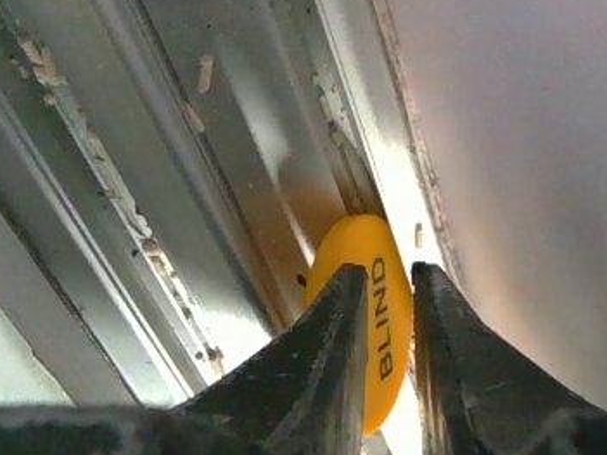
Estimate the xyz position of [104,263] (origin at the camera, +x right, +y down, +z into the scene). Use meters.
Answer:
(-0.032, 0.006, 0.127)

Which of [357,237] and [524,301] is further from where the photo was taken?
[524,301]

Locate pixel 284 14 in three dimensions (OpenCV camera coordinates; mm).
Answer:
(-3, -41, 143)

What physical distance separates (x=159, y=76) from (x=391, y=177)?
5.8cm

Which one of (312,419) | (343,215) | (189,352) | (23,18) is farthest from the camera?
(343,215)

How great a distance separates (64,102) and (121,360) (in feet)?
0.154

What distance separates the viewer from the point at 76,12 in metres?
0.106

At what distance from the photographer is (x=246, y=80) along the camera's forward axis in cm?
14.5

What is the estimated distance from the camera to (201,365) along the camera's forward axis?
14.7 cm

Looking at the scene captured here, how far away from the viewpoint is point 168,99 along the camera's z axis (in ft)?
0.433

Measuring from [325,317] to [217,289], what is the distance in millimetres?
35

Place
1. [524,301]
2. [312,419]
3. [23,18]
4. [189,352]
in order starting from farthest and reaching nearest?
1. [524,301]
2. [189,352]
3. [23,18]
4. [312,419]

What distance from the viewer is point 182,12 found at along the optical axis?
0.444 ft

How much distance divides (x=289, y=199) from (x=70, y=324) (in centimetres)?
5.3

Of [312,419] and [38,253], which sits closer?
[312,419]

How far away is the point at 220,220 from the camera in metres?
0.133

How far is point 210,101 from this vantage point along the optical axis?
0.473ft

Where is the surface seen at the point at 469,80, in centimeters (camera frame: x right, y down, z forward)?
(3.3, -3.0, 14.6)

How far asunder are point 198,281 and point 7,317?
1.53 inches

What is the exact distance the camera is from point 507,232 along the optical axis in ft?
0.563

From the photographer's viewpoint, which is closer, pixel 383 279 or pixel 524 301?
pixel 383 279

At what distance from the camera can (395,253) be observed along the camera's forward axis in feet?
0.553

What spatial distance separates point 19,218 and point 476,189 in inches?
3.79
